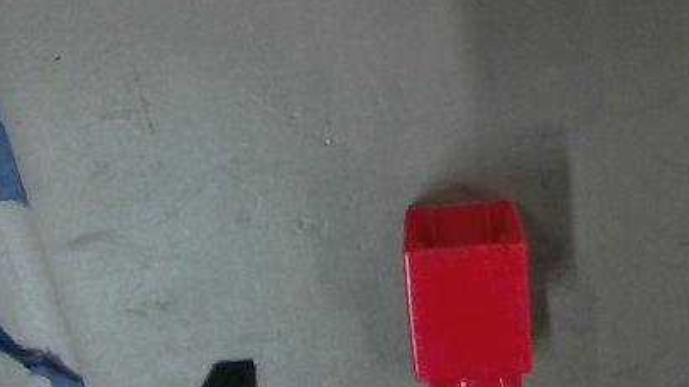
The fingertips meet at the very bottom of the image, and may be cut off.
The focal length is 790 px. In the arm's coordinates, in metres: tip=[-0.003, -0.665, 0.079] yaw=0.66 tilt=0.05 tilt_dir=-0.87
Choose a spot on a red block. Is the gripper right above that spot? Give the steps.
Red block: pixel (466, 252)
Where the gripper would land: (480, 293)
Gap right in the picture ≈ -0.003 m
Gap up in the picture ≈ 0.011 m
Picture right, in the arm's axes = (cos(yaw), sin(yaw)) = (cos(0.66), sin(0.66)) = (0.790, 0.613)
Picture up, in the arm's axes = (-sin(yaw), cos(yaw)) = (-0.613, 0.790)
Move = gap right × picture right + gap up × picture up = -0.003 × (0.790, 0.613) + 0.011 × (-0.613, 0.790) = (-0.009, 0.007) m
New position = tip + move = (-0.003, -0.665) + (-0.009, 0.007) = (-0.012, -0.658) m
Length of the move = √((-0.009)² + 0.007²) = 0.011 m
Lined up (within 0.02 m)? 0.011 < 0.02, so yes
